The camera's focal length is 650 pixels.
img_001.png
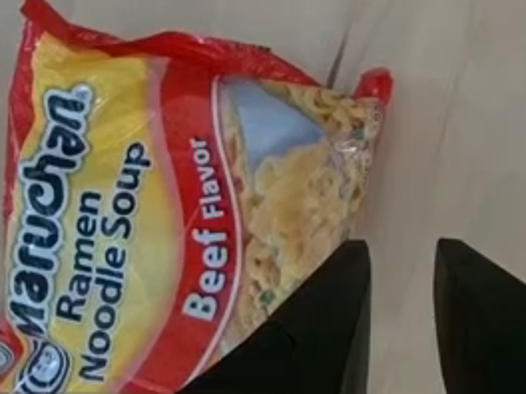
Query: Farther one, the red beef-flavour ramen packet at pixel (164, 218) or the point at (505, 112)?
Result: The point at (505, 112)
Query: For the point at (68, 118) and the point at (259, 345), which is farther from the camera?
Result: The point at (68, 118)
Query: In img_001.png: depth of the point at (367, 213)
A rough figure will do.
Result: About 232 millimetres
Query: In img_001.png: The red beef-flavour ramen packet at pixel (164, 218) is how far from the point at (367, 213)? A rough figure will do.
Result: About 77 millimetres
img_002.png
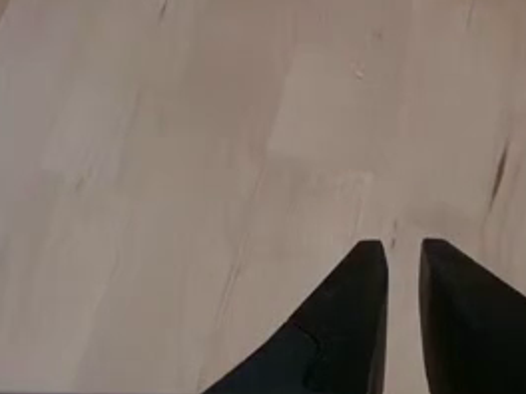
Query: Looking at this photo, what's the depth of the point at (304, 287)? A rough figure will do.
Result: About 257 millimetres
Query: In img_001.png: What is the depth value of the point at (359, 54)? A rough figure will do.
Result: About 226 millimetres
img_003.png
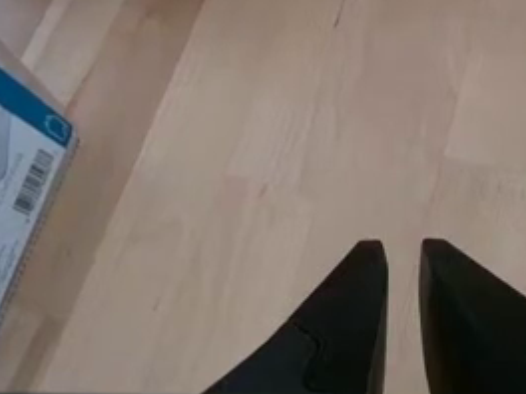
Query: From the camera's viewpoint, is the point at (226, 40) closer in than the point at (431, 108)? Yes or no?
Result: No
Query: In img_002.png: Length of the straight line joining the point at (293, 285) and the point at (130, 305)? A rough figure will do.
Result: About 64 millimetres
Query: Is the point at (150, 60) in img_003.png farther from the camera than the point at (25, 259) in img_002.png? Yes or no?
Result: Yes
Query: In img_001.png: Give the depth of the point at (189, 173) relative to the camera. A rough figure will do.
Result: About 190 millimetres
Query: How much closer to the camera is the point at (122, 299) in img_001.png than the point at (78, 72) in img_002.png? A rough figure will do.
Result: 104 millimetres
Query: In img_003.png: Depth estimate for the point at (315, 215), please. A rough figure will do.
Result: About 276 millimetres
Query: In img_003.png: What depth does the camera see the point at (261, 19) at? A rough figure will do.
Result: About 320 millimetres
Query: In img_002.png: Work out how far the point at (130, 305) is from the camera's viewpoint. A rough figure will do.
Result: About 263 millimetres
